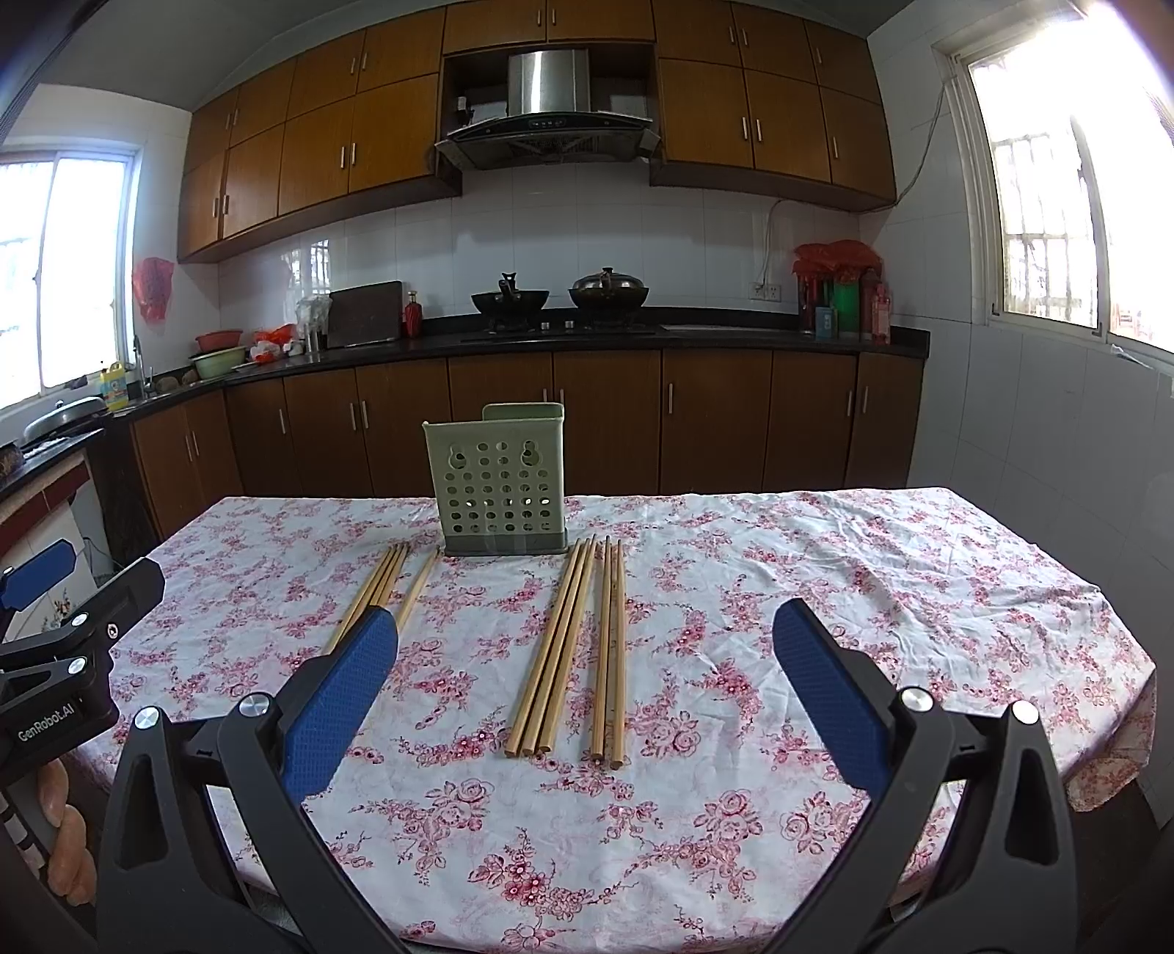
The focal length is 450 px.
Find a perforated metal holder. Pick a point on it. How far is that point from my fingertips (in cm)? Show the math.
Where the fingertips would meet: at (589, 601), depth ≈ 12.9 cm
Perforated metal holder: at (499, 465), depth ≈ 40.3 cm
Forward = object depth − fingertip depth = 40.3 − 12.9 = 27.4 cm
Right of the fingertips ≈ -7.9 cm
Down from the fingertips ≈ -4.6 cm
Total distance = √(forward² + right² + down²) = √(27.4² + (-7.9)² + (-4.6)²) = 28.9 cm
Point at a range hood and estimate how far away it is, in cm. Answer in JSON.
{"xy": [548, 124], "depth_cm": 126.8}
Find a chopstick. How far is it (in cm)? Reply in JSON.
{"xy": [572, 558], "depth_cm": 42.1}
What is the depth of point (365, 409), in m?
1.508
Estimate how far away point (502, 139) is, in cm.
132.2
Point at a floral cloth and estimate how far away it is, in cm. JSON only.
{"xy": [727, 813], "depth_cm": 18.0}
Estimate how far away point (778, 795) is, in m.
0.184
